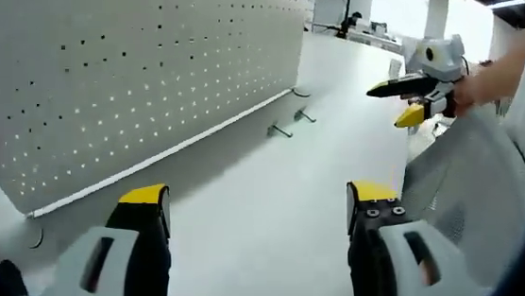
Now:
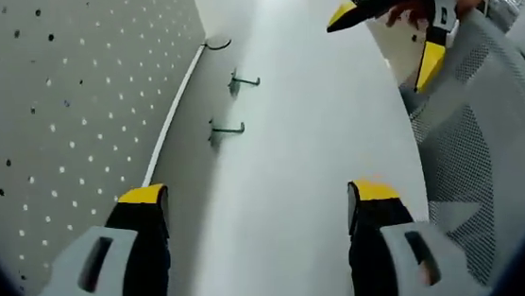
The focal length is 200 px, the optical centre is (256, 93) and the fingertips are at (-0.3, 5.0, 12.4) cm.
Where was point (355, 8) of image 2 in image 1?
[386, 85]
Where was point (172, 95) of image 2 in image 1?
[254, 102]
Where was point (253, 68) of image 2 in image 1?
[316, 114]
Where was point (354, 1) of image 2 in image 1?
[389, 81]
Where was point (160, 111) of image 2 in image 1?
[242, 104]
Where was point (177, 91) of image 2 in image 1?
[259, 102]
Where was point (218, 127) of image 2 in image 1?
[277, 126]
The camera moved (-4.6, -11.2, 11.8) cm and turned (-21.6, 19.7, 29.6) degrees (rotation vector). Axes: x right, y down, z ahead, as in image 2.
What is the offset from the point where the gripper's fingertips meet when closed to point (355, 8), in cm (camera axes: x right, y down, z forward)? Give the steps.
In image 1: (386, 85)
Lens distortion: too large to triangulate
Estimated depth ≈ 19.0 cm
Right of the camera ≈ 11.1 cm
Down from the camera ≈ -9.5 cm
From the fingertips = (right, down, depth) - fingertips = (11.1, -9.5, 19.0) - (-0.3, 5.0, 12.4) = (11.4, -14.5, 6.6) cm
Is that point where the fingertips would close? no
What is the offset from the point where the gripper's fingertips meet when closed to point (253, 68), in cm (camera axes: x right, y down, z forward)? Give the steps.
In image 1: (316, 114)
Lens distortion: small
Without the rotation = (316, 114) rotated by (21.6, -19.7, -29.6) degrees = (232, 25)
Disparity in y = 25 - 68 = -43 px
Pixels from centre = 25 - 93 = -68 px
Depth = (focal length · move down - pixels from centre · move ahead) / disparity = (200 · (-11.2) - (-68) · 11.8) / (-43) = (-2240 - (-802.4)) / (-43) = -1437.6 / (-43) = 33.4 cm
Right of the camera = (x - centre x) · depth / focal length = (253 - 256) · 33.4 / 200 = -0.5 cm
Down from the camera = (y - centre y) · depth / focal length = (68 - 93) · 33.4 / 200 = -4.2 cm
From the fingertips = (right, down, depth) - fingertips = (-0.5, -4.2, 33.4) - (-0.3, 5.0, 12.4) = (-0.2, -9.2, 21.0) cm
Is that point where the fingertips would close? no
